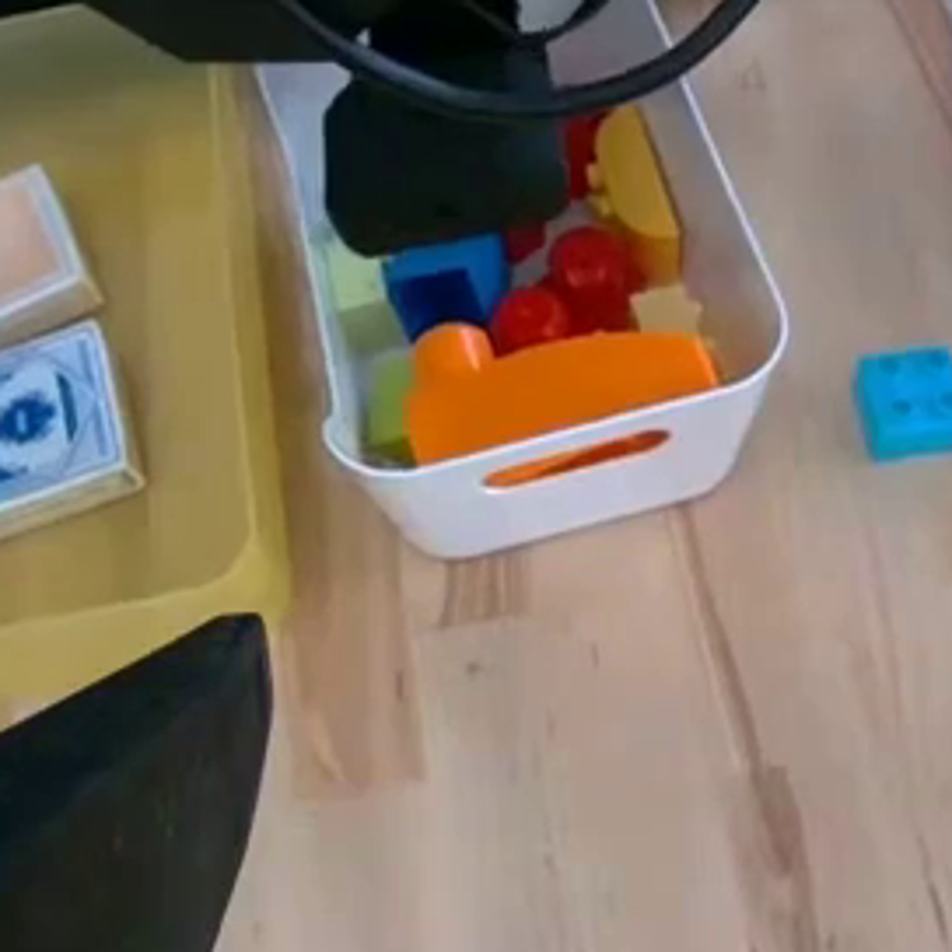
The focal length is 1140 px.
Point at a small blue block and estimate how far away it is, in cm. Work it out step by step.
Pixel: (915, 414)
Opposite edges: (905, 351), (922, 454)
Span in the image = sqrt((922 - 905)^2 + (454 - 351)^2) = 104 px
True span: about 3.6 cm
Distance = focal length * true span / span in the image = 1140 * 3.6 / 104 = 39.5 cm
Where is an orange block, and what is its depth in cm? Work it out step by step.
Pixel: (488, 400)
Opposite edges: (408, 402), (686, 332)
Span in the image = sqrt((686 - 408)^2 + (402 - 332)^2) = 287 px
True span: about 8.9 cm
Distance = focal length * true span / span in the image = 1140 * 8.9 / 287 = 35.4 cm
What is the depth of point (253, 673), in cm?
10.1
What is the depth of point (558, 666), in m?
0.37
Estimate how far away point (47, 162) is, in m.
0.47
